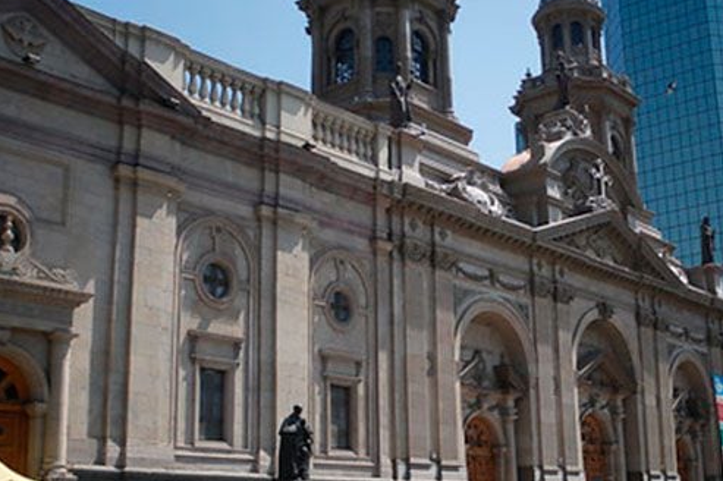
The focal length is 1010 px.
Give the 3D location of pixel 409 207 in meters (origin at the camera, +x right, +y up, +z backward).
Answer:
(1.69, 1.15, -34.93)

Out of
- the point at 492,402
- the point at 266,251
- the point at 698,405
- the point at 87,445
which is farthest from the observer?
the point at 698,405

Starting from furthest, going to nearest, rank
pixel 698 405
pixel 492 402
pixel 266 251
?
pixel 698 405, pixel 492 402, pixel 266 251

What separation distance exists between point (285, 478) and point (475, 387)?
1183cm

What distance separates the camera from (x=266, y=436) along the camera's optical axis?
93.3ft

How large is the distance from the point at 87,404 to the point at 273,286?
6.71m

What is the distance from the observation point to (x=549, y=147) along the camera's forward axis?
43.6m

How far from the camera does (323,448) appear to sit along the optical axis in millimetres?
30319

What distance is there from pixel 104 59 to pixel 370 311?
11.5 m

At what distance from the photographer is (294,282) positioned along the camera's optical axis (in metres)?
30.3

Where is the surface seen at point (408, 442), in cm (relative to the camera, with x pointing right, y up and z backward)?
(153, -653, -3244)

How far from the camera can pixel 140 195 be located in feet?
89.5

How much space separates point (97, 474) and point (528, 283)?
2018 cm

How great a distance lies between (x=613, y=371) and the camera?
4531 cm

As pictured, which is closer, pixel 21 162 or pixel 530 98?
pixel 21 162

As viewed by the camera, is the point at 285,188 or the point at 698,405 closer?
the point at 285,188

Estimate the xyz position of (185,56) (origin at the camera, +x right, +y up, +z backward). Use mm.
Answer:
(-5077, 5342, -29800)

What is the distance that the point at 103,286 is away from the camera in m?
26.1

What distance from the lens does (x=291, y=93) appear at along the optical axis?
3217 cm

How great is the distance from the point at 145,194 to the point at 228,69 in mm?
5545

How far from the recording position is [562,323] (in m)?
40.7

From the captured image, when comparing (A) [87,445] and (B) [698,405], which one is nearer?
(A) [87,445]

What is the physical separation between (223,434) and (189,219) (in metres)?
6.06
